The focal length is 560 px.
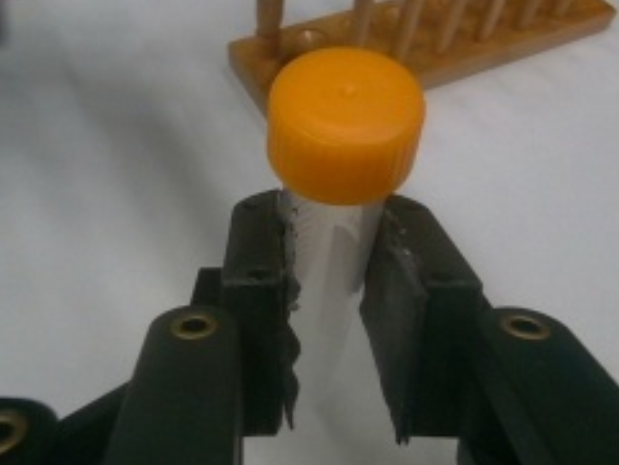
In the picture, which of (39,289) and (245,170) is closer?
(39,289)

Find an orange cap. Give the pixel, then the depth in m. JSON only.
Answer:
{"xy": [345, 124], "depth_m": 0.061}

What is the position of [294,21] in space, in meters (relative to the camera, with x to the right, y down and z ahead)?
(-0.010, -0.134, 0.349)

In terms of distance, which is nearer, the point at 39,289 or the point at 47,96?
the point at 39,289

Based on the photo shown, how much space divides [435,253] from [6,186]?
24.1 centimetres

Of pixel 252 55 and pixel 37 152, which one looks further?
pixel 252 55

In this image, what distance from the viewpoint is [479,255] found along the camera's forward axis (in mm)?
257

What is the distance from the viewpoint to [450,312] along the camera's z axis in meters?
0.074

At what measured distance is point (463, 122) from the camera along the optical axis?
0.308 metres

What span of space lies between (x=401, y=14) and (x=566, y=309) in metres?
0.158

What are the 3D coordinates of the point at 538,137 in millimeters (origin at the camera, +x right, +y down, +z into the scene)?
(122, -51, 306)

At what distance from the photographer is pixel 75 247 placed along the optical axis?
0.239 metres

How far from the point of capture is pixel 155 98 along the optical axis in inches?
11.68

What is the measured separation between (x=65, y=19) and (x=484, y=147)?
26.0 centimetres

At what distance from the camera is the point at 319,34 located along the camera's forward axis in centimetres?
31.9

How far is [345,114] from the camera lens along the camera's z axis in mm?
61

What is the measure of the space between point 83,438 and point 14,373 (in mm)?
169

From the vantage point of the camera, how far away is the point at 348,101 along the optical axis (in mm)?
63
